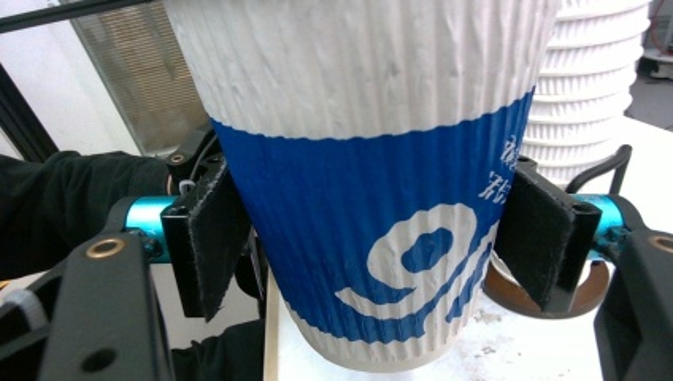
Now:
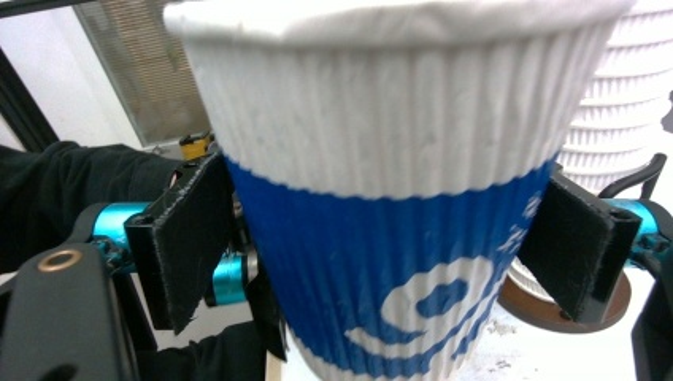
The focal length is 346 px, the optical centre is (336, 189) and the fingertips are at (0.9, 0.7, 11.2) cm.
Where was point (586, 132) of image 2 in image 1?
[553, 127]
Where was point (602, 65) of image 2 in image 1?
[562, 64]
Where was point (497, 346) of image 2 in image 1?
[483, 334]
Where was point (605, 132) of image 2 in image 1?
[571, 126]
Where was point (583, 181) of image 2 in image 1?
[554, 173]
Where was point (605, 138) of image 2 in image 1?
[571, 132]
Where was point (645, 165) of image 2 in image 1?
[611, 156]
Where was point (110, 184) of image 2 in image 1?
[110, 187]
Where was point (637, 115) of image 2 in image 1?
[599, 109]
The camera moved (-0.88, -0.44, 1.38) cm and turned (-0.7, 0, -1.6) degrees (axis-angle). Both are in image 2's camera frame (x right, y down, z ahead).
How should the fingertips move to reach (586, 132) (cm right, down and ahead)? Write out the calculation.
Same point in image 1: (553, 127)
Lens distortion: small
With the camera's turn undone = (553, 127) rotated by (0.7, 0, 1.6) degrees = (555, 129)
Parallax in x = 555 − 586 = -31 px
Pixels from centre = 555 − 336 = 219 px
Depth = (focal length × move right − pixels from centre × move ahead) ÷ parallax = (346 × (-0.88) − 219 × 1.38) ÷ (-31) = (-304.48 − 302.22) ÷ (-31) = -606.7 ÷ (-31) = 19.6 cm
Right of the camera = (x − centre x) × depth ÷ focal length = (586 − 336) × 19.6 ÷ 346 = 14.2 cm
Down from the camera = (y − centre y) × depth ÷ focal length = (132 − 189) × 19.6 ÷ 346 = -3.2 cm
From the fingertips = (right, down, depth) − fingertips = (14.2, -3.2, 19.6) − (0.9, 0.7, 11.2) = (13.3, -3.9, 8.4) cm
Would closing now pinch that exact spot? no
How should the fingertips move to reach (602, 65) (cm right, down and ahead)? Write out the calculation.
Same point in image 1: (562, 64)
Lens distortion: small
With the camera's turn undone = (562, 64) rotated by (0.7, 0, 1.6) degrees = (566, 66)
Parallax in x = 566 − 602 = -36 px
Pixels from centre = 566 − 336 = 230 px
Depth = (focal length × move right − pixels from centre × move ahead) ÷ parallax = (346 × (-0.88) − 230 × 1.38) ÷ (-36) = (-304.48 − 317.4) ÷ (-36) = -621.88 ÷ (-36) = 17.3 cm
Right of the camera = (x − centre x) × depth ÷ focal length = (602 − 336) × 17.3 ÷ 346 = 13.3 cm
Down from the camera = (y − centre y) × depth ÷ focal length = (65 − 189) × 17.3 ÷ 346 = -6.2 cm
From the fingertips = (right, down, depth) − fingertips = (13.3, -6.2, 17.3) − (0.9, 0.7, 11.2) = (12.4, -6.9, 6.1) cm
Would closing now pinch that exact spot? no
